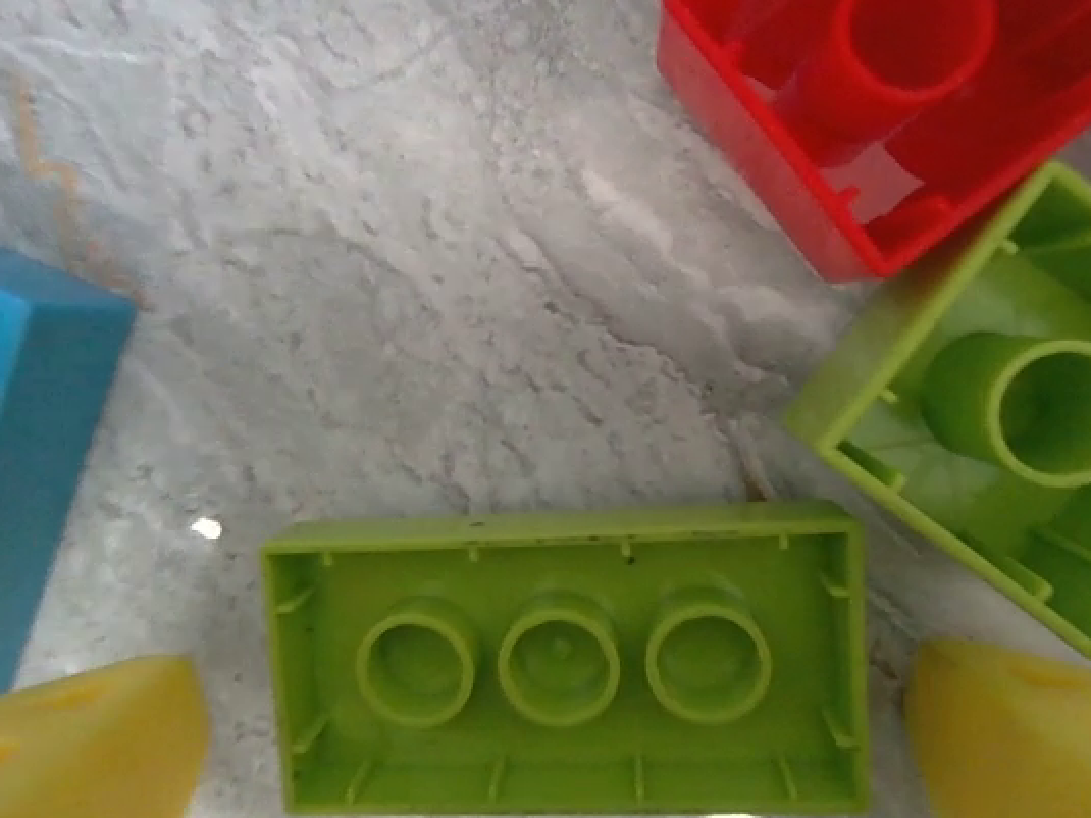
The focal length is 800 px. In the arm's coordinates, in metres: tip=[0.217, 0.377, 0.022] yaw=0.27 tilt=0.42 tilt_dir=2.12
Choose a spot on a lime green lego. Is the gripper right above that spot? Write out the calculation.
Lime green lego: at (563, 659)
Where the gripper would land: (554, 686)
Error right in the image ≈ 0.001 m
Error up in the image ≈ 0.005 m
Image right, in the arm's axes = (cos(yaw), sin(yaw)) = (cos(0.27), sin(0.27)) = (0.964, 0.267)
Image up, in the arm's axes = (-sin(yaw), cos(yaw)) = (-0.267, 0.964)
Move = error right * image right + error up * image up = 0.001 * (0.964, 0.267) + 0.005 * (-0.267, 0.964) = (0.000, 0.005) m
Goal = tip + move = (0.217, 0.377) + (0.000, 0.005) = (0.217, 0.382) m
Length of the move = sqrt(0.000^2 + 0.005^2) = 0.005 m
Lined up (within 0.02 m)? 0.005 < 0.02, so yes
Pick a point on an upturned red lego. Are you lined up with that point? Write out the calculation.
Upturned red lego: at (920, 68)
Where the gripper would land: (554, 686)
Error right in the image ≈ 0.036 m
Error up in the image ≈ 0.064 m
Image right, in the arm's axes = (cos(yaw), sin(yaw)) = (cos(0.27), sin(0.27)) = (0.964, 0.267)
Image up, in the arm's axes = (-sin(yaw), cos(yaw)) = (-0.267, 0.964)
Move = error right * image right + error up * image up = 0.036 * (0.964, 0.267) + 0.064 * (-0.267, 0.964) = (0.018, 0.071) m
Goal = tip + move = (0.217, 0.377) + (0.018, 0.071) = (0.235, 0.448) m
Length of the move = sqrt(0.018^2 + 0.071^2) = 0.073 m
Lined up (within 0.02 m)? 0.073 >= 0.02, so no
